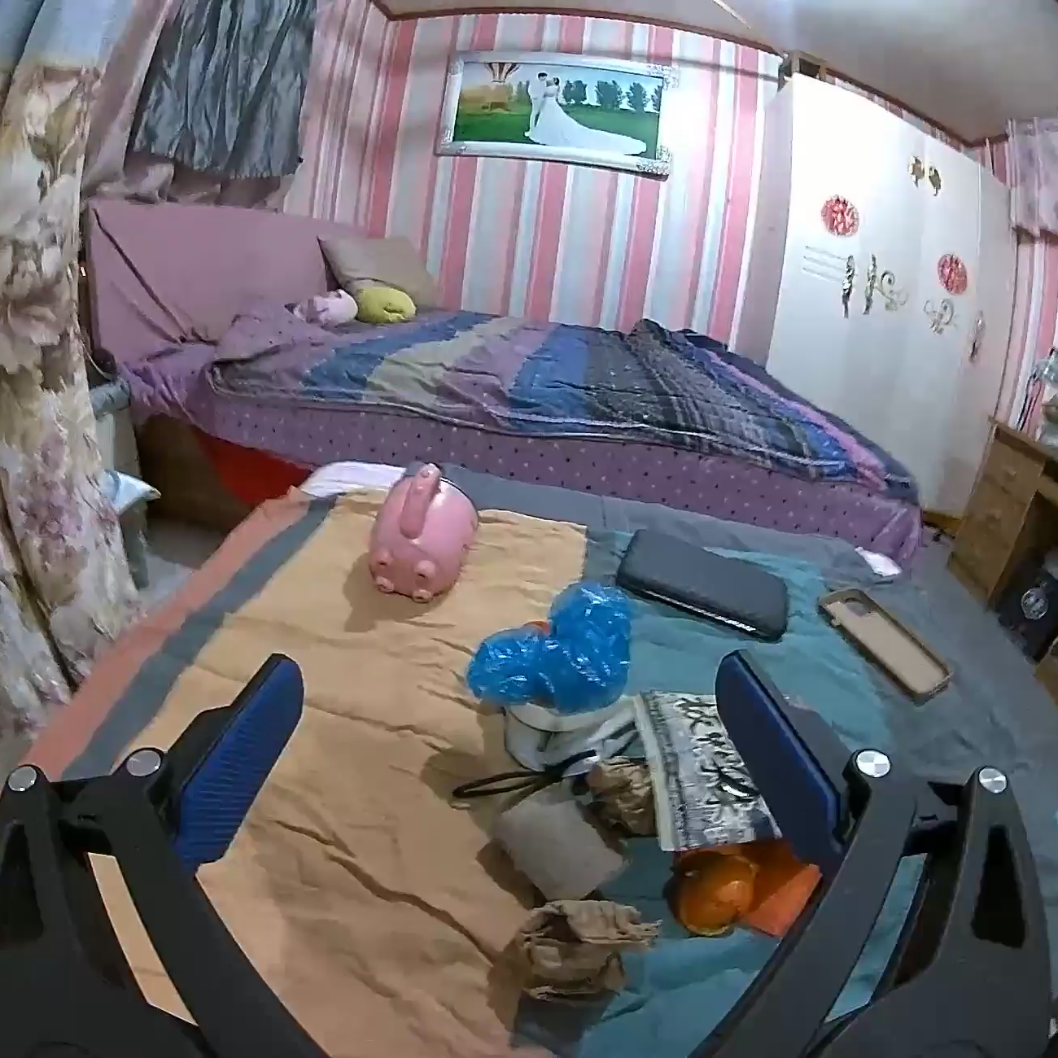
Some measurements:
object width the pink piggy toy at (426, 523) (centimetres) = 7.0
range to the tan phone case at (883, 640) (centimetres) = 34.9
